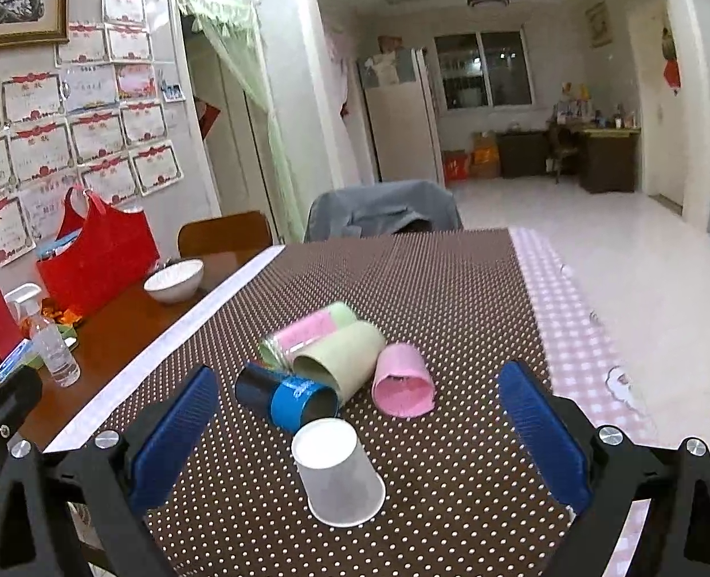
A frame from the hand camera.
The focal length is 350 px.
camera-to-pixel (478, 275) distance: 643 millimetres
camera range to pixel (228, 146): 2408 millimetres
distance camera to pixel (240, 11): 1796 millimetres
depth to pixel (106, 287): 912 millimetres
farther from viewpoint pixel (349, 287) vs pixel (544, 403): Pixel (349, 287)
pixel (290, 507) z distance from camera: 296 millimetres
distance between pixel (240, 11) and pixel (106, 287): 2106 millimetres
